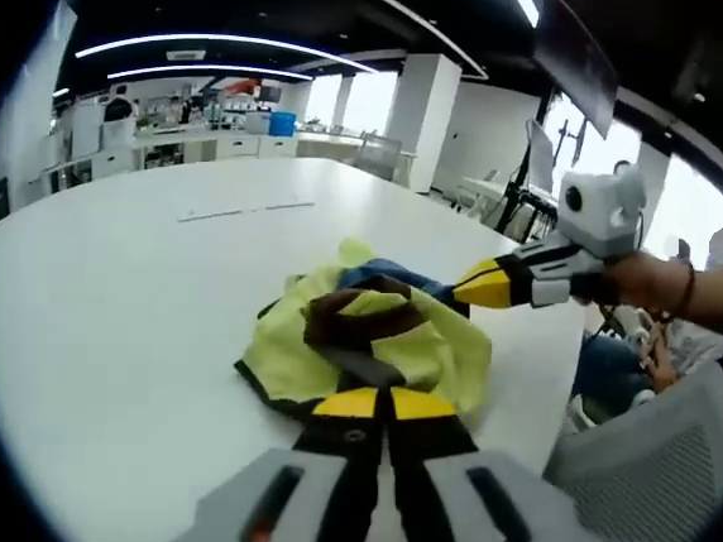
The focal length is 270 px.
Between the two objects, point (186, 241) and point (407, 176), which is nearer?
point (186, 241)

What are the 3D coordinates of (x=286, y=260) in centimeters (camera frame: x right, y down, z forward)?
(-10.2, -1.4, 35.1)

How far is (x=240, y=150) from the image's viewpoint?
2.018m

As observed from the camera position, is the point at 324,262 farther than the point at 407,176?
No

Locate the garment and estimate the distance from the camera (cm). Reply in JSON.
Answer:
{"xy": [367, 337], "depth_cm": 17.4}

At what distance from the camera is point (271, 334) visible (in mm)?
202

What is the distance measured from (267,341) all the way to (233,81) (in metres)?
7.590

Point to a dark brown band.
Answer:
(352, 315)

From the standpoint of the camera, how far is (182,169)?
0.709 m

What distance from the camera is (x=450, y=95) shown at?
3.765m

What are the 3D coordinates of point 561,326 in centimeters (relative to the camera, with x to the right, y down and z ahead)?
(31.9, 8.9, 33.3)

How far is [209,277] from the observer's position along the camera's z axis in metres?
0.285

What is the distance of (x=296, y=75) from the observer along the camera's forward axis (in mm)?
5791

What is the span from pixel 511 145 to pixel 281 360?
515.5cm

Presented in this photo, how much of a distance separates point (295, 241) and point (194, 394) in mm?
281

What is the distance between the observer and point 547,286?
173mm

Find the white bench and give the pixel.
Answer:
[118,297]

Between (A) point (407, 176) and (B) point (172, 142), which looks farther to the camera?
(A) point (407, 176)

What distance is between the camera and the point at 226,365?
0.629 feet

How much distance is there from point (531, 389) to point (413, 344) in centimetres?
16.6
